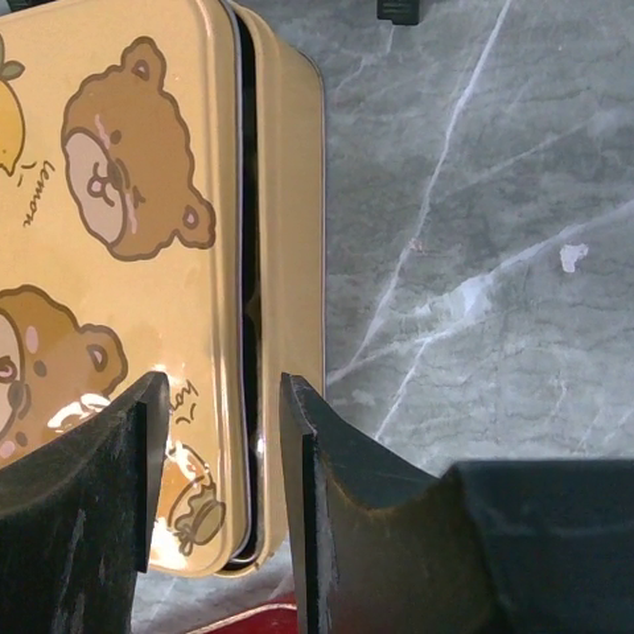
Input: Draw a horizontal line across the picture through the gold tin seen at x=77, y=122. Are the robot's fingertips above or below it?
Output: below
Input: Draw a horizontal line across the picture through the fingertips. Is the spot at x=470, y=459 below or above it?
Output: below
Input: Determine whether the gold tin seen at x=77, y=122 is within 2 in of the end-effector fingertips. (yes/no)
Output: no
